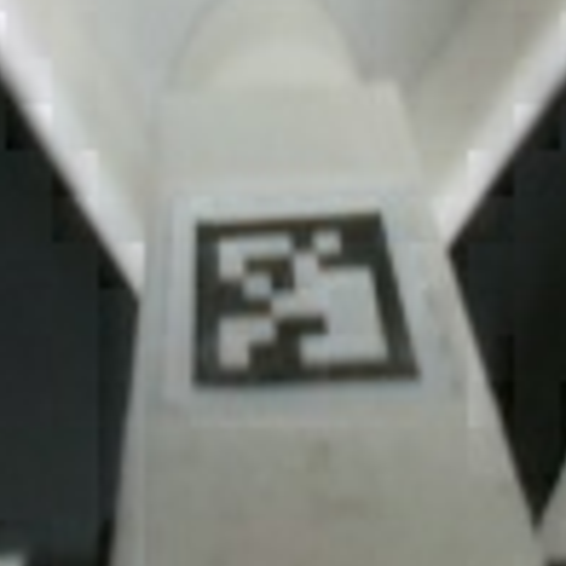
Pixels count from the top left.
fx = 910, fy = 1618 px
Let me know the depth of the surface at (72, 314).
I'd say 15.3 cm.

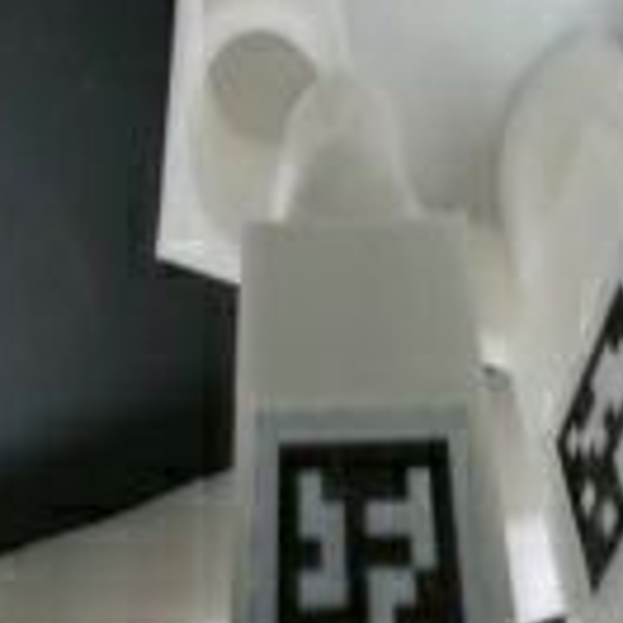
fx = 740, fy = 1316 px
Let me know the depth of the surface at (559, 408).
I'd say 13.0 cm.

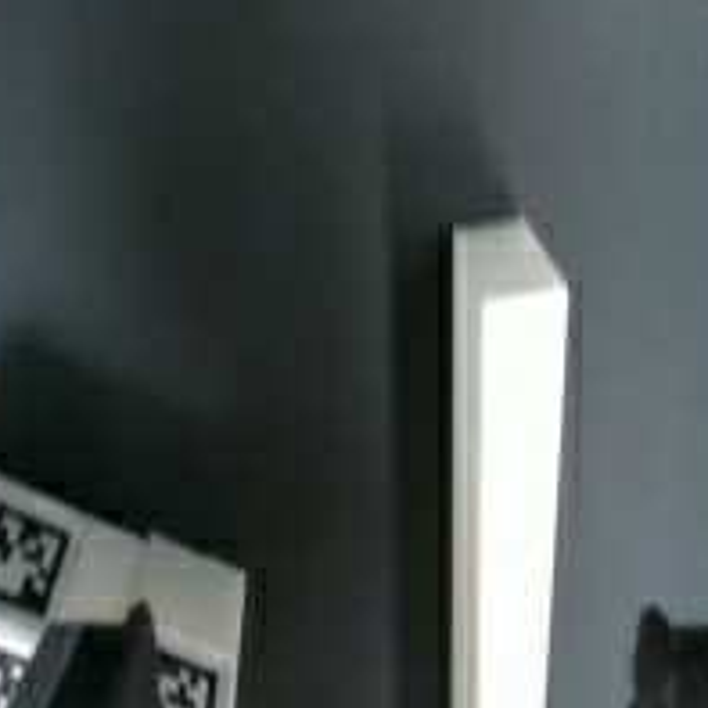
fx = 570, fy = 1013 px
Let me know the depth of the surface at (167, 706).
I'd say 14.7 cm.

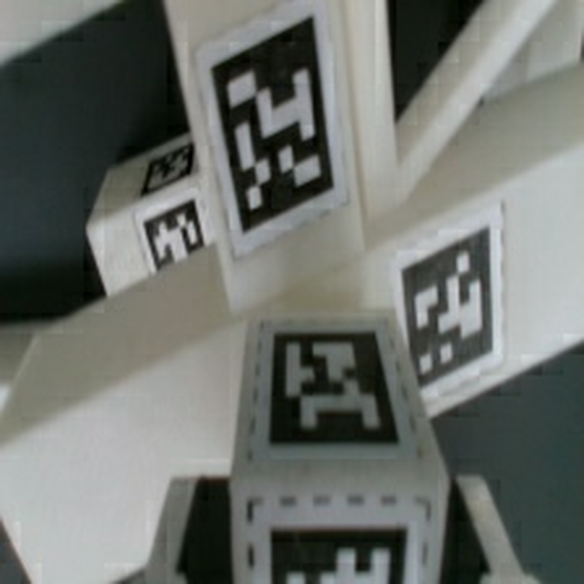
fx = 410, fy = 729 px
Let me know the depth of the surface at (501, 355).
I'd say 10.6 cm.

